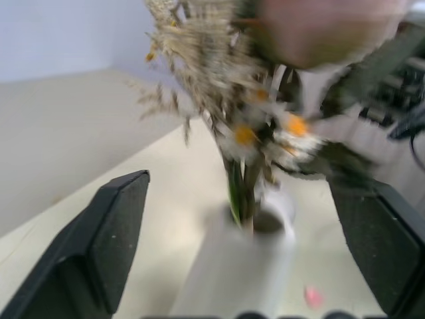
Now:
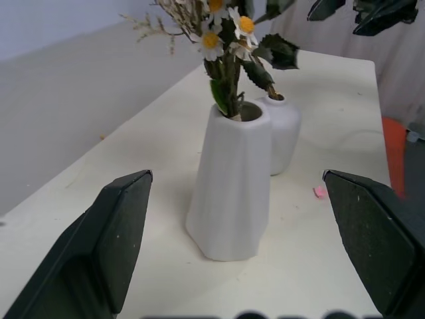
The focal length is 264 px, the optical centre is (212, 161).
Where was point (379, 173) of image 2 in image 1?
hidden
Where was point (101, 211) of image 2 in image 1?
on the gripper
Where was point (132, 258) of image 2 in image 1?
on the gripper
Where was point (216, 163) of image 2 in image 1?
[217, 279]
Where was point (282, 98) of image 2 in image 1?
[278, 183]
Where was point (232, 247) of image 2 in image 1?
out of view
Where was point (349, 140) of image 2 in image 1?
[333, 228]
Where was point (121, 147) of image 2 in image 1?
hidden
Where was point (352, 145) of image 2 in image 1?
[336, 234]
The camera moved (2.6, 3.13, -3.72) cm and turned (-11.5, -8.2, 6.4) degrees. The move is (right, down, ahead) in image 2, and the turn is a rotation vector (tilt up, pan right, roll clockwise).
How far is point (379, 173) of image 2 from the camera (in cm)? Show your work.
In image 1: hidden, so can't triangulate
Estimated depth ≈ 34.6 cm
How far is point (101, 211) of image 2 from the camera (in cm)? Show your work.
In image 1: it moves with the camera, so can't triangulate
Estimated depth ≈ 6.8 cm
